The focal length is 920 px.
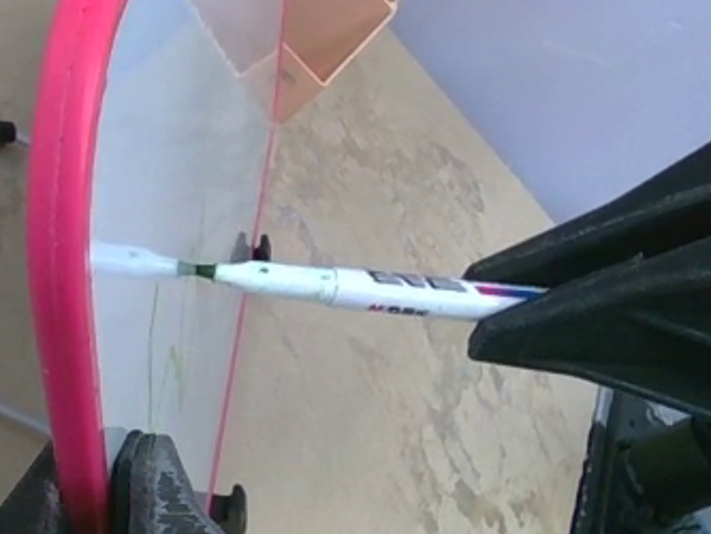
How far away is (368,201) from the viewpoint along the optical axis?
67.2cm

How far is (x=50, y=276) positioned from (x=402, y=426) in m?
0.477

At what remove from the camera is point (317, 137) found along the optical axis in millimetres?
668

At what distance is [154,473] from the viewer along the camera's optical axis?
0.121 m

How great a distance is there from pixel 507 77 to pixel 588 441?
364 millimetres

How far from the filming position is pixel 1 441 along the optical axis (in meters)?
0.346

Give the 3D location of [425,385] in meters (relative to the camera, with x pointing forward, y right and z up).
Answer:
(0.606, 0.042, -0.076)

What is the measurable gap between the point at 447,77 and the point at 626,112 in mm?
164

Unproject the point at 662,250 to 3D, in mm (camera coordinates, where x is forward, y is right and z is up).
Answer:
(244, 73, 3)

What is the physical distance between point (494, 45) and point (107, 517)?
2.762 ft

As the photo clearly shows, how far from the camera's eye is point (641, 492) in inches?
28.04

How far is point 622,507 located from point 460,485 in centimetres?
17.3

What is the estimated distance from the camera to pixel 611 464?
28.17 inches

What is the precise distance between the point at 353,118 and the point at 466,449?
0.272 metres

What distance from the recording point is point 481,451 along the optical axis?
61.5 centimetres

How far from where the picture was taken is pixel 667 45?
876 mm

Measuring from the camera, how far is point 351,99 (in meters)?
0.739

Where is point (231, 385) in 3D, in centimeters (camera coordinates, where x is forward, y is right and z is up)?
(46.4, -6.4, -6.1)
